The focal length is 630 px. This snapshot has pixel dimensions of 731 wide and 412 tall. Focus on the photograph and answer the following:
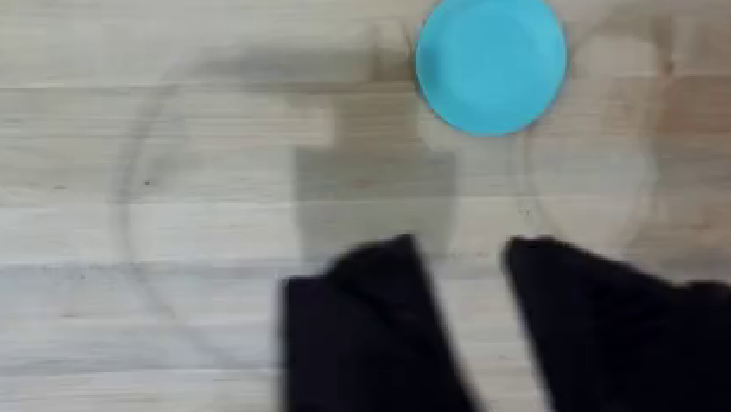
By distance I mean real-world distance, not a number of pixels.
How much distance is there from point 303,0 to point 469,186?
0.194 meters

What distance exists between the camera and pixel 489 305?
0.524 m

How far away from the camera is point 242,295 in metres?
0.503

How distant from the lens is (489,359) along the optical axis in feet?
1.741

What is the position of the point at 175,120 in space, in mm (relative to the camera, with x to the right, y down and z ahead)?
(-148, -67, 480)

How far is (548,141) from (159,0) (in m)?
0.320

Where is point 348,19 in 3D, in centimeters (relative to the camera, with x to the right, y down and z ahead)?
(-1.4, -14.2, 48.2)

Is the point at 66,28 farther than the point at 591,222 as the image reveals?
No

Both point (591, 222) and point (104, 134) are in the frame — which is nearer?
point (104, 134)

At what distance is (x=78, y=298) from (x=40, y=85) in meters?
0.169

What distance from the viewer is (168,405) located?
0.510m

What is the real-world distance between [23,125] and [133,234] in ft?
0.389

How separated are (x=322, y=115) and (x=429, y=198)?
0.354ft

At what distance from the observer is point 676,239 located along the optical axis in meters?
0.532

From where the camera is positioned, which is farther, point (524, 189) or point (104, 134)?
point (524, 189)

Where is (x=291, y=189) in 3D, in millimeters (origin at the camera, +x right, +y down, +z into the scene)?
(-59, -13, 496)

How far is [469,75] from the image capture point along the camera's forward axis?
0.492 m

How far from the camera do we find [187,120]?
480mm

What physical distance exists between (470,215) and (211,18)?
10.02 inches

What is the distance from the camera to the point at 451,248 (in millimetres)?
515

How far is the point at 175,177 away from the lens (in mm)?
485
